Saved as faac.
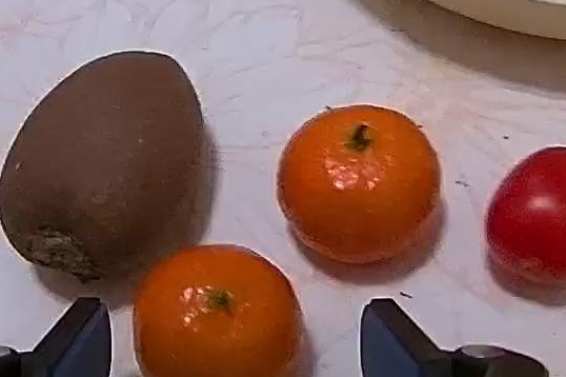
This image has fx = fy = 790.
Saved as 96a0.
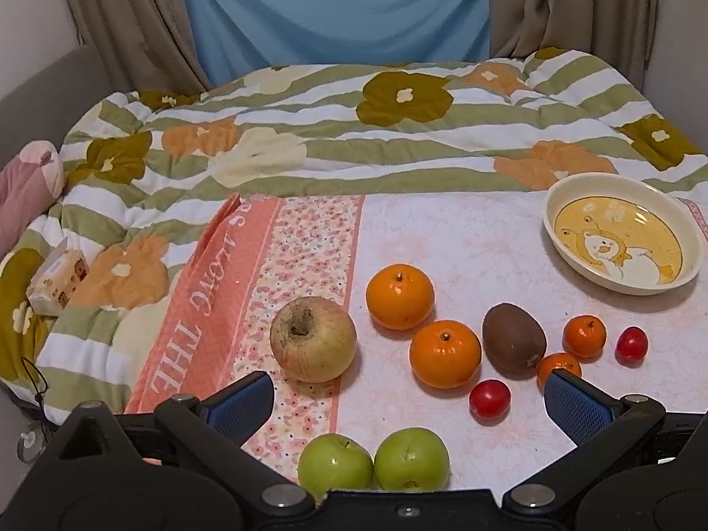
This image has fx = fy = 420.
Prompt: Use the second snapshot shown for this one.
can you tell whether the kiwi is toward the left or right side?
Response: right

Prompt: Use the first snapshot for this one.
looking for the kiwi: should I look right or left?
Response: left

